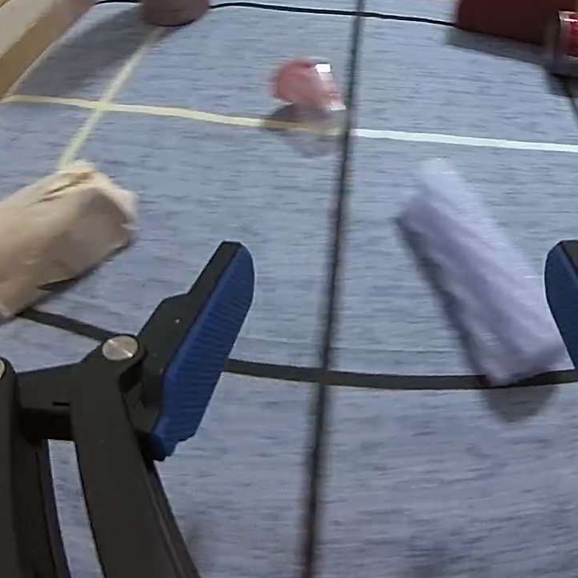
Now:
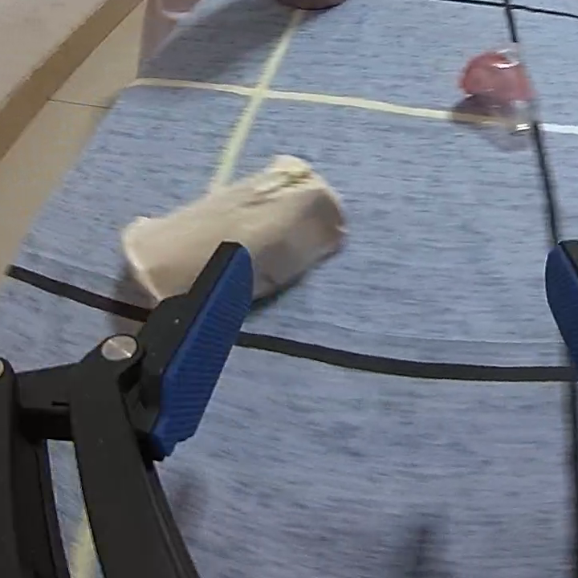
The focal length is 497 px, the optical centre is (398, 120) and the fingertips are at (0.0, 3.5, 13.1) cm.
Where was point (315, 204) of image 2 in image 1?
[94, 201]
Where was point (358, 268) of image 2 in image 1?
[143, 263]
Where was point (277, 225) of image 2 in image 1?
[61, 218]
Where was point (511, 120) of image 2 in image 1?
[323, 125]
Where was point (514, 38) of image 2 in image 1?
[355, 45]
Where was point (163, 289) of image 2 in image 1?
out of view
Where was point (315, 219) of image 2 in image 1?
[103, 216]
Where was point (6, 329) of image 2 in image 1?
out of view
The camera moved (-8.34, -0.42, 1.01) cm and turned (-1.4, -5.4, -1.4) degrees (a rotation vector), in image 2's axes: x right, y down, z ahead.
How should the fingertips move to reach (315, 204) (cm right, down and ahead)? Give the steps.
Same point in image 1: (94, 201)
Lens distortion: too large to triangulate
Estimated depth ≈ 18.6 cm
Right of the camera = (x - centre x) · depth / focal length = (315 - 398) · 18.6 / 497 = -3.1 cm
Down from the camera = (y - centre y) · depth / focal length = (204 - 120) · 18.6 / 497 = 3.1 cm
Offset = (right, down, depth) - fingertips = (-3.1, 3.1, 18.6) - (0.0, 3.5, 13.1) = (-3.1, -0.4, 5.5) cm
Between the fingers? no
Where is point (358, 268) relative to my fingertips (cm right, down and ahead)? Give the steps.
Same point in image 1: (143, 263)
Lens distortion: too large to triangulate
Estimated depth ≈ 20.2 cm
Right of the camera ≈ -1.7 cm
Down from the camera ≈ 6.2 cm
Offset = (right, down, depth) - fingertips = (-1.7, 6.2, 20.2) - (0.0, 3.5, 13.1) = (-1.7, 2.7, 7.1) cm
Between the fingers? no
